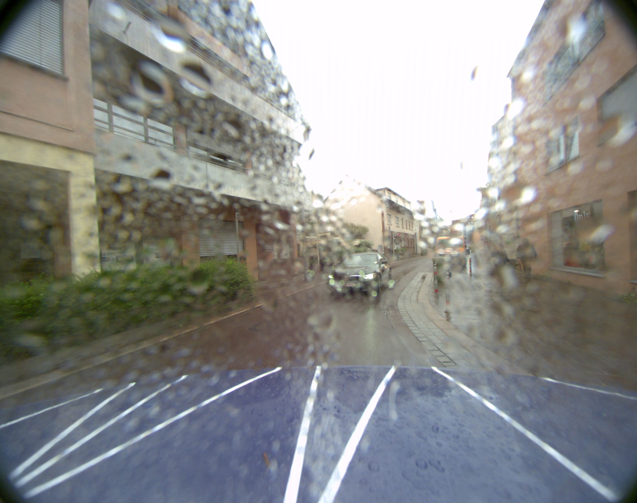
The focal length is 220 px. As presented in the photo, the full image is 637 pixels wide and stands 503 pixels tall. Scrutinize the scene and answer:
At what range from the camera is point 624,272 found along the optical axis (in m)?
5.77

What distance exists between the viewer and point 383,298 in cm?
756

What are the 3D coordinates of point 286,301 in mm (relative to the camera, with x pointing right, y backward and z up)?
(-1155, -7856, -1680)

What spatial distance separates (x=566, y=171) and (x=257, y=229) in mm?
12341

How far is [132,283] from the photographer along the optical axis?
171 inches

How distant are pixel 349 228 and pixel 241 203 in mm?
16457

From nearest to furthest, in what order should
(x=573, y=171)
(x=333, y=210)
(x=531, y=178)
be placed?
(x=573, y=171), (x=531, y=178), (x=333, y=210)

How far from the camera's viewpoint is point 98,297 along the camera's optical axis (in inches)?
150

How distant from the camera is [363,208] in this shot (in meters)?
27.9

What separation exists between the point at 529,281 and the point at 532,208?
11.5ft

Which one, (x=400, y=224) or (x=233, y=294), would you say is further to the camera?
(x=400, y=224)

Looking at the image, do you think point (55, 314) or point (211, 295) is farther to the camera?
point (211, 295)

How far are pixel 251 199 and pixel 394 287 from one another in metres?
7.07

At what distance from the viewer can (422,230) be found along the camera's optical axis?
43867 mm

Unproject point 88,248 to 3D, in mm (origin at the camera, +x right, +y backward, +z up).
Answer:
(-4631, -4477, 102)

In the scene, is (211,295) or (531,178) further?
(531,178)

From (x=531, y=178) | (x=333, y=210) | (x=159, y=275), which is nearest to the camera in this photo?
(x=159, y=275)

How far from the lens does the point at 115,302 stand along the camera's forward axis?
12.9ft

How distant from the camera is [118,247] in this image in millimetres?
6926

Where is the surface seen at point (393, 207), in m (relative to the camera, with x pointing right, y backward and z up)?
(9.76, -29.44, 6.15)

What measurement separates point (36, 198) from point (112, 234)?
5.40 feet

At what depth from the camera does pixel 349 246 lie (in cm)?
2265

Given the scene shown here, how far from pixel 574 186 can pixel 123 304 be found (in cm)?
1289
